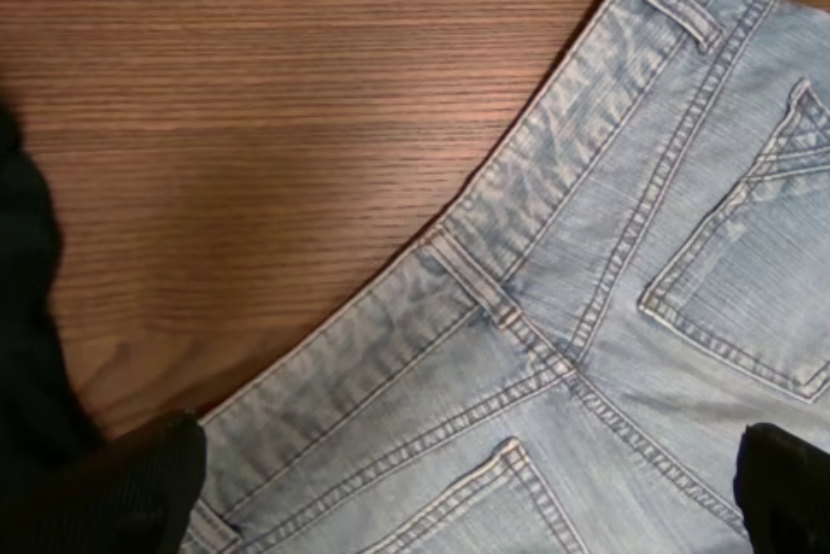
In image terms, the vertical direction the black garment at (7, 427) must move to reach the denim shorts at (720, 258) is up.
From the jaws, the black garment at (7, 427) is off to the left as seen in the photo.
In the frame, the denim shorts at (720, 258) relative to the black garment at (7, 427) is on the right.
